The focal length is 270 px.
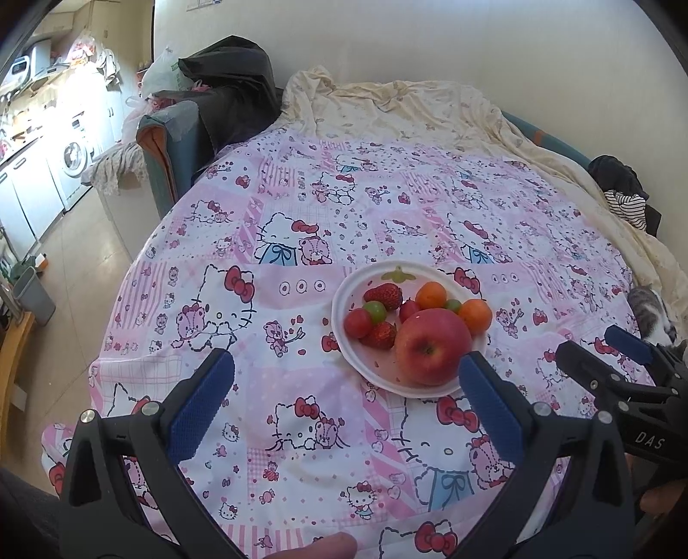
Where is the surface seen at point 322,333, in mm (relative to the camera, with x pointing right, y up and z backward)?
(-26, -66, -296)

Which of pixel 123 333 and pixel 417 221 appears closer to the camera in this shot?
pixel 123 333

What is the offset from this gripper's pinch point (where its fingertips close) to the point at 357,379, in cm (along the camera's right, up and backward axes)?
(1.2, -7.3, -13.0)

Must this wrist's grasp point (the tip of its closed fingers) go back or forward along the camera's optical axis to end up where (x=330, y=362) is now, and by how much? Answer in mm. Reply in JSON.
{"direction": "forward", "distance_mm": 137}

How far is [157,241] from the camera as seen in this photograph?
314 mm

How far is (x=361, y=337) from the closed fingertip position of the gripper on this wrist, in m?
0.163

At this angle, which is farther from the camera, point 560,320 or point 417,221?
point 417,221

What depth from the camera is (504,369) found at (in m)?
0.278

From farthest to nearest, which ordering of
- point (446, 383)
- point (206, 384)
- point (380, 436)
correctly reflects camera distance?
point (446, 383) > point (380, 436) > point (206, 384)

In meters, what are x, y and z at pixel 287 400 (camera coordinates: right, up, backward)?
(-0.055, -0.118, -0.227)

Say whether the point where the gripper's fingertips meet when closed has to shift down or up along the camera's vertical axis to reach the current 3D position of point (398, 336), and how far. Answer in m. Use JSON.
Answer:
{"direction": "down", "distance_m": 0.026}

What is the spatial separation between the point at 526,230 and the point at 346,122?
0.898 meters

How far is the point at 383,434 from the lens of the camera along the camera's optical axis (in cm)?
22.6

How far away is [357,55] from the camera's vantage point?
44.73 inches

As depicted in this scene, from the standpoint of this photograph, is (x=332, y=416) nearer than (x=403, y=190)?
Yes

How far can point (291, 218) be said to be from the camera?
436 millimetres

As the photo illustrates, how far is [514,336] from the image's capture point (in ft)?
1.048

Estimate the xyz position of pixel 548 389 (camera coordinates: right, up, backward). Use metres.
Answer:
(0.262, -0.147, -0.243)

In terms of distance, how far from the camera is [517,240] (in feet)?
1.533

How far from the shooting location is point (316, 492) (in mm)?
170

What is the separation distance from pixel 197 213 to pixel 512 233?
60.4 cm

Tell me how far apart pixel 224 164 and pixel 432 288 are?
0.428 metres

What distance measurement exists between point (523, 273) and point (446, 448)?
33.4 centimetres

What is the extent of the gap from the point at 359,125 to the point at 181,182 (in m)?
0.812

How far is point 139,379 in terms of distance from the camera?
196 mm

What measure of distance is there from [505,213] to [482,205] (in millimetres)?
65

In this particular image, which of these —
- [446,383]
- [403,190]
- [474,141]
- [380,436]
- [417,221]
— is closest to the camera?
[380,436]
